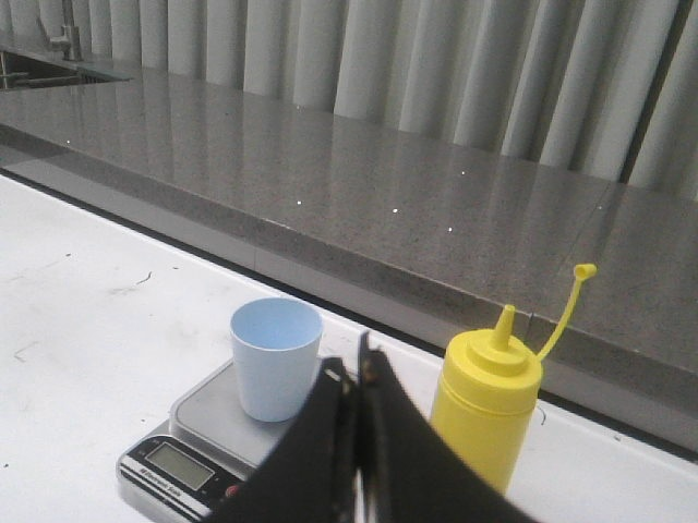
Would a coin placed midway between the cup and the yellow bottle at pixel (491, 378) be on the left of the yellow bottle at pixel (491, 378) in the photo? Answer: Yes
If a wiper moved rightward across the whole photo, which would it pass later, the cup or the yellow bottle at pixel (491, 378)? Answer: The yellow bottle
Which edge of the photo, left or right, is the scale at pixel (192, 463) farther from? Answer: Right
